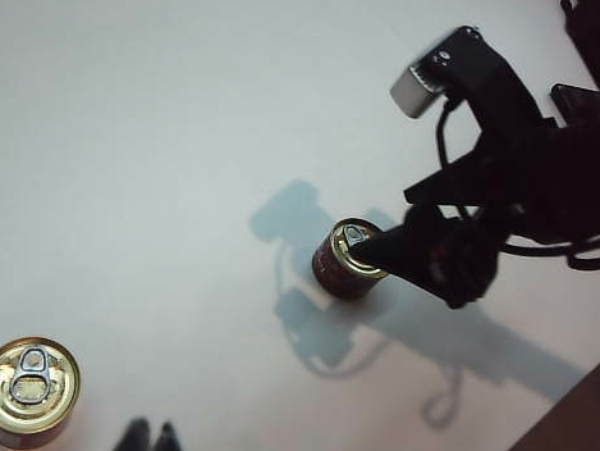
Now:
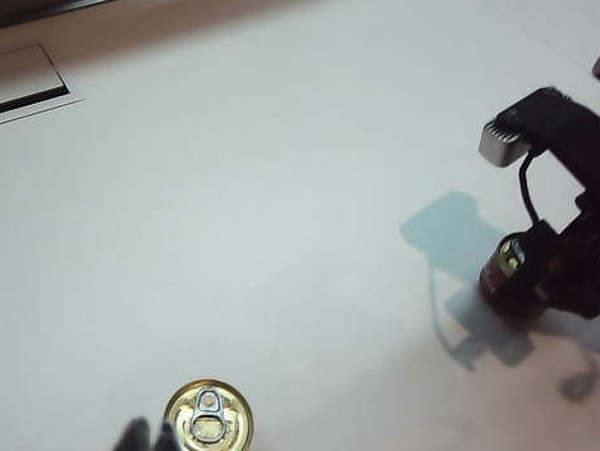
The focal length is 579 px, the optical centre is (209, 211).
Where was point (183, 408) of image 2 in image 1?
[4, 367]
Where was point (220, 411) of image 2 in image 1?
[45, 371]
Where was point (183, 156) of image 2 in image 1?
[28, 94]
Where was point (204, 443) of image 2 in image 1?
[23, 405]
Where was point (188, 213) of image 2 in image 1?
[29, 157]
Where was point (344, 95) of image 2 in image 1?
[205, 52]
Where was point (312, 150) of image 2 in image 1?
[168, 105]
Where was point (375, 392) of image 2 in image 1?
[206, 351]
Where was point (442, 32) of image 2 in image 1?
[302, 4]
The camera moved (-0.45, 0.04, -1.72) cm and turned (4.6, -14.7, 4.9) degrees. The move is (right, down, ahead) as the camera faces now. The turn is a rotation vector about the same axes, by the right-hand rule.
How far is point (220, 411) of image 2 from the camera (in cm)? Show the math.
Match in image 1: (45, 371)
Lens distortion: small
With the camera's turn undone = (45, 371) rotated by (-4.6, 14.7, -4.9) degrees = (211, 423)
Shift in y = 423 - 411 = 12 px
Pixels from centre = 423 - 211 = 212 px
Depth = (focal length · move down - pixels from centre · move ahead) / shift = (579 · 0.04 - 212 · (-1.72)) / 12 = (23.16 - (-364.64)) / 12 = 387.8 / 12 = 32.3 cm
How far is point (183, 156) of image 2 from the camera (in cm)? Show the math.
Match in image 1: (28, 94)
Lens distortion: small
With the camera's turn undone = (28, 94) rotated by (-4.6, 14.7, -4.9) degrees = (176, 155)
Shift in x = 176 - 183 = -7 px, too small to triangulate
Depth ≈ 54.2 cm
